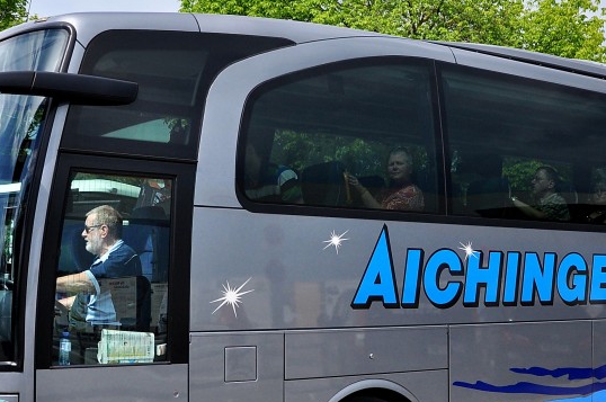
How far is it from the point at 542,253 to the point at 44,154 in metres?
3.86

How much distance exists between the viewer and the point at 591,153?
8427mm

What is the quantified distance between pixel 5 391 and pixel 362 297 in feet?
7.57

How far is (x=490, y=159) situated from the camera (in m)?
7.61

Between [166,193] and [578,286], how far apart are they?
12.0 feet

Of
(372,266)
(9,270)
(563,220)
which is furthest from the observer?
(563,220)

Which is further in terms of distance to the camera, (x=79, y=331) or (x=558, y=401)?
(x=558, y=401)

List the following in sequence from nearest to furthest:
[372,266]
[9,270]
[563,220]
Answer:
[9,270] < [372,266] < [563,220]

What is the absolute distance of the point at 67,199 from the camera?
5772mm

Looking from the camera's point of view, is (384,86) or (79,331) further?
(384,86)

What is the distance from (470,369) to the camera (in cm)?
739

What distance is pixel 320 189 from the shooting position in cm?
665

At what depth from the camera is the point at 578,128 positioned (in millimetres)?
8417

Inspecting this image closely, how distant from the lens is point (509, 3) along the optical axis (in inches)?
1283

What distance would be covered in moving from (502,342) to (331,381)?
1.61 metres

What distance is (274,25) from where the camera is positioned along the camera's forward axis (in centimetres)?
686

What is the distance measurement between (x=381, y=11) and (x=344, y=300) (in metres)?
24.9

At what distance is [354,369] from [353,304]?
0.41 meters

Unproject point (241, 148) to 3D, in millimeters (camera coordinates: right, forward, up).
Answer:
(-357, 6349, 311)

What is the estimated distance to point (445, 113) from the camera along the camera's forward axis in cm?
745

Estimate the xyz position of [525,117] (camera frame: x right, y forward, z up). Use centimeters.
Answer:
(169, 802, 63)

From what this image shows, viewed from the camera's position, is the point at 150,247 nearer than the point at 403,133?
Yes

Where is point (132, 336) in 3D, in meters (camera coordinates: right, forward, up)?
(-0.92, 5.89, -0.74)
